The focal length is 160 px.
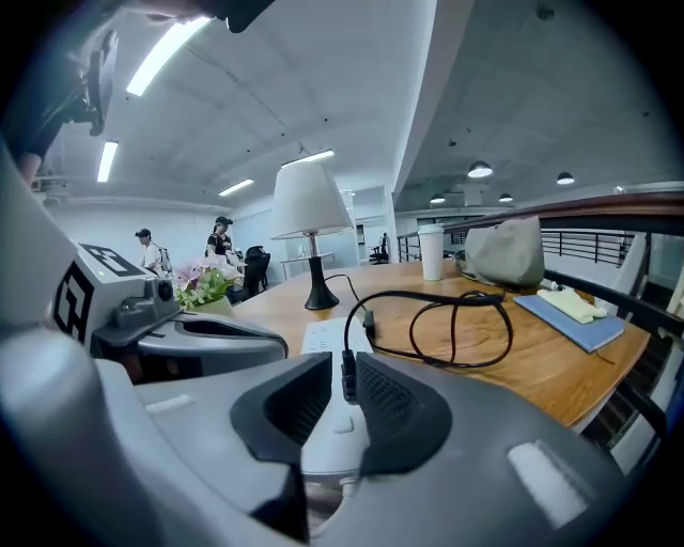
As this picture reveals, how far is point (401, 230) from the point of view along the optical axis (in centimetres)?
533.6

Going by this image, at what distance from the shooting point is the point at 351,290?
546 millimetres

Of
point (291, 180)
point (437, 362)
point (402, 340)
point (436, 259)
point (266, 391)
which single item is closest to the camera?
point (266, 391)

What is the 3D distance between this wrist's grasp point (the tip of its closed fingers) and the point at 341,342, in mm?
105

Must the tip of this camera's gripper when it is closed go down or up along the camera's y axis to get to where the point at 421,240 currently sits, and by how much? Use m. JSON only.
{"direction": "up", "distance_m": 0.165}

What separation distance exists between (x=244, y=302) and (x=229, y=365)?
1.845ft

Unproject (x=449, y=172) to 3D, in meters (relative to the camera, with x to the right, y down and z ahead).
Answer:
(3.259, -3.064, 3.873)

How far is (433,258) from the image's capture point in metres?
0.495

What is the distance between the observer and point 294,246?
169.40 inches

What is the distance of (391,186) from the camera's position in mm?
3502

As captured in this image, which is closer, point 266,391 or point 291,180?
point 266,391

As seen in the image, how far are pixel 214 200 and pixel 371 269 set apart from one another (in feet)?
17.779

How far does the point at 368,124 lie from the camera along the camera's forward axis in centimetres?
259.0

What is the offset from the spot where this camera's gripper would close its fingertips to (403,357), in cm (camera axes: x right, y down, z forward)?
(8.9, 5.8, 8.6)

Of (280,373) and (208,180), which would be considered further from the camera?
(208,180)

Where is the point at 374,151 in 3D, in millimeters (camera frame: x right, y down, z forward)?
(793, -2944, 3289)

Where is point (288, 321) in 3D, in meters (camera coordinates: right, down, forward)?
(-0.126, 0.112, 0.362)

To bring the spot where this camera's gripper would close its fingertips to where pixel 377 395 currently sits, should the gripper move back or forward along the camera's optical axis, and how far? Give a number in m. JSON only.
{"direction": "back", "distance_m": 0.031}

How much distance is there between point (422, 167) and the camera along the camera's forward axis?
3738mm

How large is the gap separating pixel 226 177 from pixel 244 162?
3.010ft

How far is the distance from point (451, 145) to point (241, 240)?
6405 millimetres

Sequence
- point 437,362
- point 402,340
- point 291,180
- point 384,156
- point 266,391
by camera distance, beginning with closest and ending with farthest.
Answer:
point 266,391
point 437,362
point 402,340
point 291,180
point 384,156

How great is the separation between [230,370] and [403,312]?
0.316 metres

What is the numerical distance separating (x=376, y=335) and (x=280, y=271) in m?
4.548

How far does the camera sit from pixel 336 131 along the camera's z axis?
2.788m

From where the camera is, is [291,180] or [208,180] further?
[208,180]

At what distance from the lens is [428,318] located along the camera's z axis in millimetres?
279
